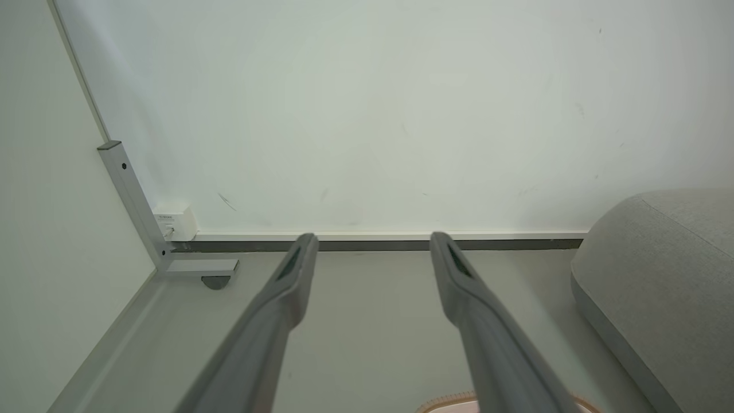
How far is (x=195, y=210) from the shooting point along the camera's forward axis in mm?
776

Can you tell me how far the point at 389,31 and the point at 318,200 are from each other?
1.426ft

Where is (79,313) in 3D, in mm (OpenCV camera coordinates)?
(-503, 165, 460)

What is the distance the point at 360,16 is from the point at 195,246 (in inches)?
29.20

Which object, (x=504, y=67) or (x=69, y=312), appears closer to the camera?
(x=69, y=312)

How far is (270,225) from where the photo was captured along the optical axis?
814 millimetres

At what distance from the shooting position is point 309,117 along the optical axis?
25.76 inches

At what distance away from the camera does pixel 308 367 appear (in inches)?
22.12

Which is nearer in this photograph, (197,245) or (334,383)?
(334,383)

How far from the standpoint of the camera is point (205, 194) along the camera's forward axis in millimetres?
752

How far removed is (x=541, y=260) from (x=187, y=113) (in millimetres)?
1051

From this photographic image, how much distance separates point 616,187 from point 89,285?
4.208 ft

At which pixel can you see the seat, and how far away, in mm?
(659, 276), 452 mm

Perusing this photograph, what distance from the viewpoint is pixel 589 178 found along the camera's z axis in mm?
772

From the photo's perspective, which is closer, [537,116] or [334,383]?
[334,383]

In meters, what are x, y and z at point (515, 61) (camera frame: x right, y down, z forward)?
(0.326, -0.349, 0.604)

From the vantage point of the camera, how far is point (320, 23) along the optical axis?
0.554 meters

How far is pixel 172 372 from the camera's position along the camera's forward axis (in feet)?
1.777
